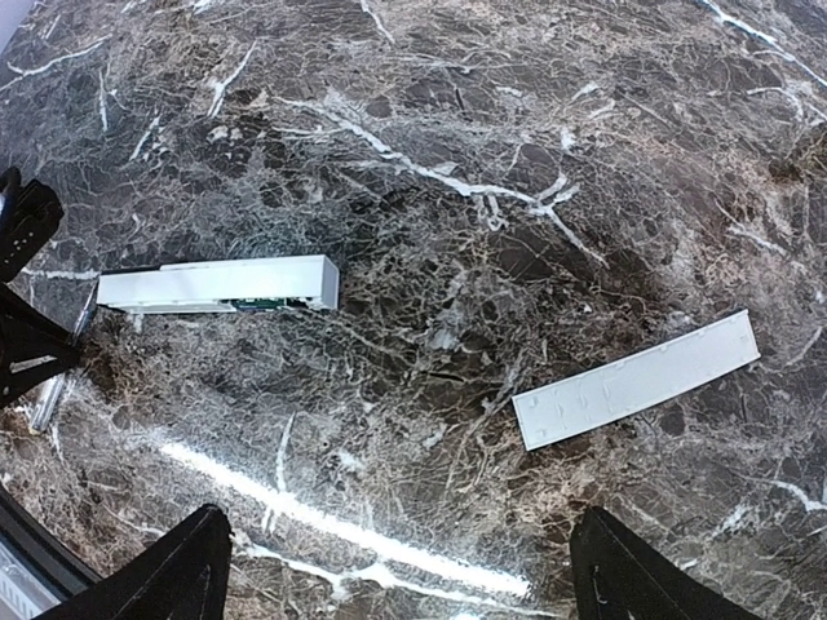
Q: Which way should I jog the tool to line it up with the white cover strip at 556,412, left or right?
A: right
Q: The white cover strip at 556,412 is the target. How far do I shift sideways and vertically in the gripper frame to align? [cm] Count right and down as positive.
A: (7.7, 4.9)
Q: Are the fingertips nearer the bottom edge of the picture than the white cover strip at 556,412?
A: yes
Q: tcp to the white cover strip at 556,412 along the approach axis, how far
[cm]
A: 10.6
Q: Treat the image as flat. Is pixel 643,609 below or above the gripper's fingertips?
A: below
